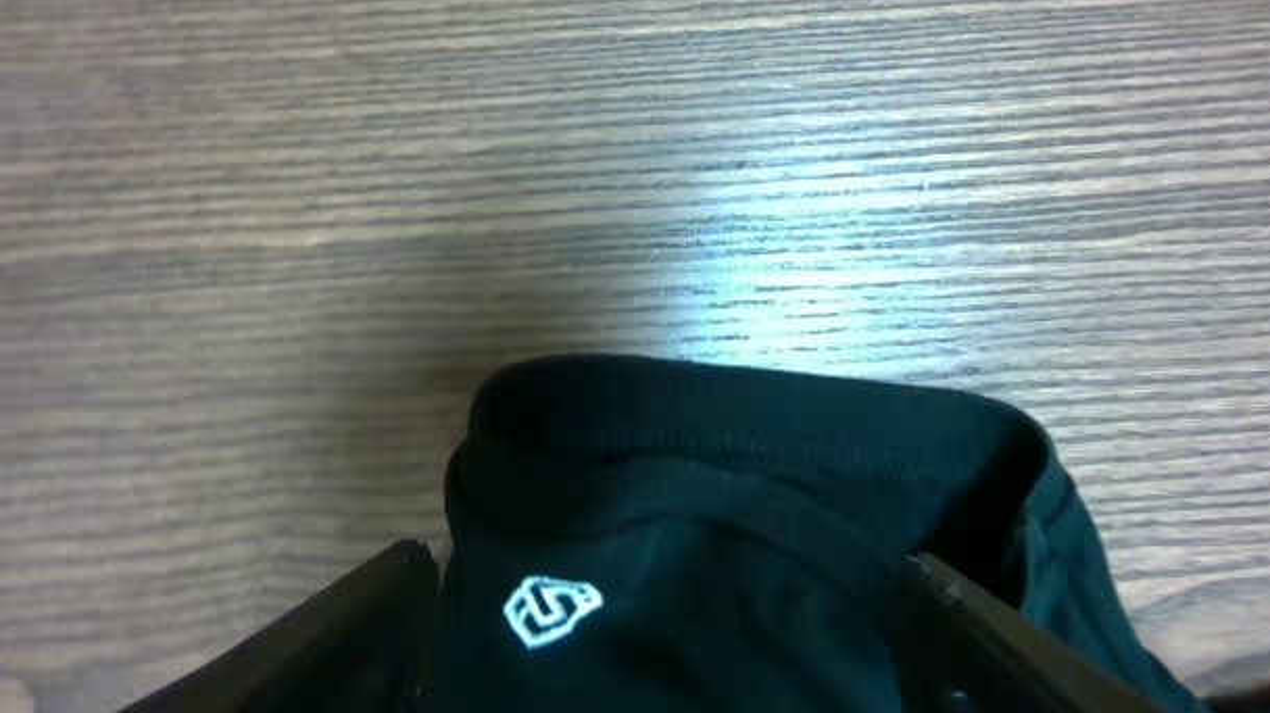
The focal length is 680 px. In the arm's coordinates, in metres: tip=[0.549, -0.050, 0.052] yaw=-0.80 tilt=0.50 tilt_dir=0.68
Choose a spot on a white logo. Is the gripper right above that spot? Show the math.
White logo: pixel (549, 605)
Where the gripper would land: (654, 510)
Offset right in the picture ≈ -0.022 m
Offset up in the picture ≈ -0.018 m
Picture right, in the arm's axes = (cos(yaw), sin(yaw)) = (cos(-0.80), sin(-0.80)) = (0.697, -0.717)
Picture up, in the arm's axes = (-sin(yaw), cos(yaw)) = (0.717, 0.697)
Move = offset right * picture right + offset up * picture up = -0.022 * (0.697, -0.717) + (-0.018) * (0.717, 0.697) = (-0.028, 0.003) m
Target = tip + move = (0.549, -0.050) + (-0.028, 0.003) = (0.521, -0.047) m
Distance to move = sqrt((-0.028)^2 + 0.003^2) = 0.028 m
Lined up (within 0.02 m)? 0.028 >= 0.02, so no
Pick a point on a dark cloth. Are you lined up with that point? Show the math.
Dark cloth: pixel (724, 493)
Where the gripper would land: (654, 510)
Offset right in the picture ≈ 0.014 m
Offset up in the picture ≈ 0.003 m
Picture right, in the arm's axes = (cos(yaw), sin(yaw)) = (cos(-0.80), sin(-0.80)) = (0.697, -0.717)
Picture up, in the arm's axes = (-sin(yaw), cos(yaw)) = (0.717, 0.697)
Move = offset right * picture right + offset up * picture up = 0.014 * (0.697, -0.717) + 0.003 * (0.717, 0.697) = (0.012, -0.008) m
Target = tip + move = (0.549, -0.050) + (0.012, -0.008) = (0.561, -0.058) m
Distance to move = sqrt(0.012^2 + (-0.008)^2) = 0.014 m
Lined up (within 0.02 m)? 0.014 < 0.02, so yes
